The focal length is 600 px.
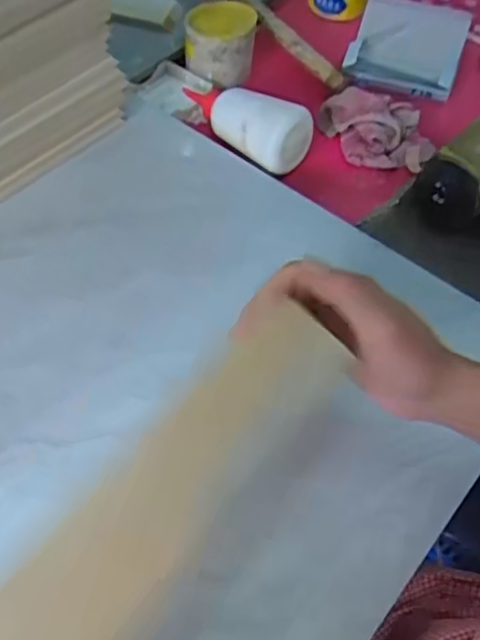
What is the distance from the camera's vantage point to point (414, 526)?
402 mm

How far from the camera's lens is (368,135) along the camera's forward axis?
0.63 m

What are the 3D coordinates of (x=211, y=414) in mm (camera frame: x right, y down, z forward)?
(-18, 59, 370)

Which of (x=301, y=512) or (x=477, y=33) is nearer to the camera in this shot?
(x=301, y=512)

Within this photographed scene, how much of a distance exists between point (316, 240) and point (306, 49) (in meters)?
0.30

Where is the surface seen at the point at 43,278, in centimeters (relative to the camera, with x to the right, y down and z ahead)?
(-16.5, -3.4, 50.5)

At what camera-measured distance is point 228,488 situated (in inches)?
14.85

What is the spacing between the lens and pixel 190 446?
0.37 metres

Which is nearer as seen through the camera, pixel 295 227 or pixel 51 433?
pixel 51 433

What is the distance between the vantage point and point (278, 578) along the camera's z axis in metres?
0.37

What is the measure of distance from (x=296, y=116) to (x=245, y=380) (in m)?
0.34

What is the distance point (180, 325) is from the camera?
0.49m

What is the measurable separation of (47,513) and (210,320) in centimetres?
20.5

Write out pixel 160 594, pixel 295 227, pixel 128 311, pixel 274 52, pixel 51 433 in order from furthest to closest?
pixel 274 52
pixel 295 227
pixel 128 311
pixel 51 433
pixel 160 594

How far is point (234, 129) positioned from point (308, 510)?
1.372ft

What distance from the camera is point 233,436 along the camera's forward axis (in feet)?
1.23

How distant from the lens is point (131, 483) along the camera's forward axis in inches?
14.41

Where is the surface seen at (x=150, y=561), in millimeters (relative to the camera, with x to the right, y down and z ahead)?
(-56, 152, 359)

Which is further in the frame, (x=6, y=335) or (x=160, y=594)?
(x=6, y=335)

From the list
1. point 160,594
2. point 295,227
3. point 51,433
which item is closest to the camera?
point 160,594

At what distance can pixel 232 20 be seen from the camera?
0.72 meters

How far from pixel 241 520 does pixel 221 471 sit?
3.5 cm

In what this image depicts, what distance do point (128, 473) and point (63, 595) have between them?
0.266ft
